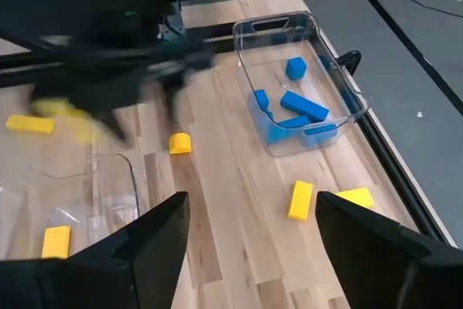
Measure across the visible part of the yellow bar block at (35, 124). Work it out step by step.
Actual size ≈ 8.5 cm
Opposite edges: (6, 121), (53, 126)
Size in the image = sqrt((53 - 6)^2 + (126 - 121)^2) = 47 px
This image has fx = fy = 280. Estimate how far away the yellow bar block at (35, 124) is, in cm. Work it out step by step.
Depth = focal length * actual size / size in the image = 280 * 8.5 / 47 = 50.6 cm
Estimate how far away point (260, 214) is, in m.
0.45
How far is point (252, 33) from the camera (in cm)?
55.6
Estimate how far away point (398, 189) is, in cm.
46.9
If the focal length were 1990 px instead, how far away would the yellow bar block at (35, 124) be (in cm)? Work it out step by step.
Depth = focal length * actual size / size in the image = 1990 * 8.5 / 47 = 359.9 cm
